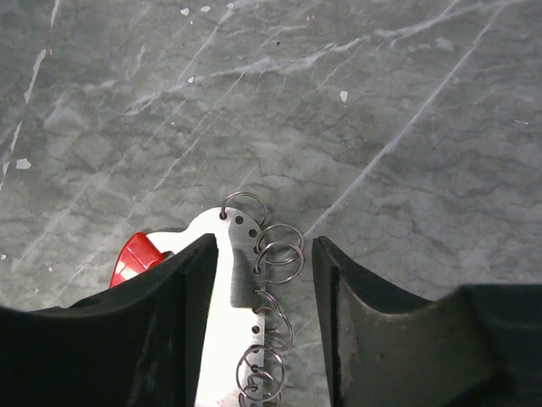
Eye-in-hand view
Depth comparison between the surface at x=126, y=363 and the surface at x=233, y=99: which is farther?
That would be the surface at x=233, y=99.

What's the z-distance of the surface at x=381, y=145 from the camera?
About 16.6 centimetres.

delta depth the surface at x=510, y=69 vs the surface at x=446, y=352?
11.8 centimetres.

